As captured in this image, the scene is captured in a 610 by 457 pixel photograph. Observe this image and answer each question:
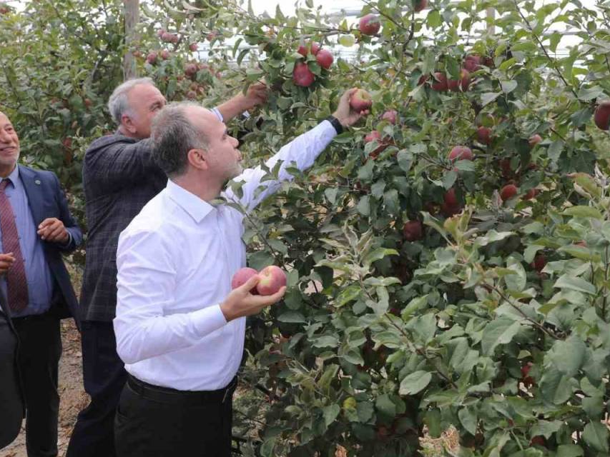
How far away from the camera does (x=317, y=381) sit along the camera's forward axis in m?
2.02

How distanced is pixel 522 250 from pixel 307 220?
635 mm

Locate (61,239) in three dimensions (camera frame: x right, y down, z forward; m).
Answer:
(-0.99, 0.05, 3.31)

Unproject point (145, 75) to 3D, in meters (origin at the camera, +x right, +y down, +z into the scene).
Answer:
(-0.91, -0.87, 4.59)

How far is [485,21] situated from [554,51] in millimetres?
355

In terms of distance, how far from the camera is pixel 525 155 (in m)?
2.28

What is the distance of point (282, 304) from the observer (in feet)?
7.18

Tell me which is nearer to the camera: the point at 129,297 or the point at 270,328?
the point at 129,297

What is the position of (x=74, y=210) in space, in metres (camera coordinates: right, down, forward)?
(-1.37, -0.11, 4.83)

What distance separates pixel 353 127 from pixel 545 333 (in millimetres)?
1123

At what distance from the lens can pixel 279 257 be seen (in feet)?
7.15

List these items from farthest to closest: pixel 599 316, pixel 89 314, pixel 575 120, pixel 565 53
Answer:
1. pixel 565 53
2. pixel 89 314
3. pixel 575 120
4. pixel 599 316

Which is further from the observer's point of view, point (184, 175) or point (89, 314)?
point (89, 314)

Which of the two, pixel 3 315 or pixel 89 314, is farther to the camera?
pixel 89 314

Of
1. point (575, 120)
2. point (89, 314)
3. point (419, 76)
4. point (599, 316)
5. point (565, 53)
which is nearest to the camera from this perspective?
point (599, 316)

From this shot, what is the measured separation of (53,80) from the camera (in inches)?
178

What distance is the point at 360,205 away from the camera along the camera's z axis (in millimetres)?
2139

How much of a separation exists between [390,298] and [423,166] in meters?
0.38

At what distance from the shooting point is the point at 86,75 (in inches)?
181

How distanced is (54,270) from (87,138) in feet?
4.15

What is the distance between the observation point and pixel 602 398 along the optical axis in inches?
53.7

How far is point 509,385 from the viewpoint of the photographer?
4.83ft

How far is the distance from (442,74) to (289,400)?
104 cm
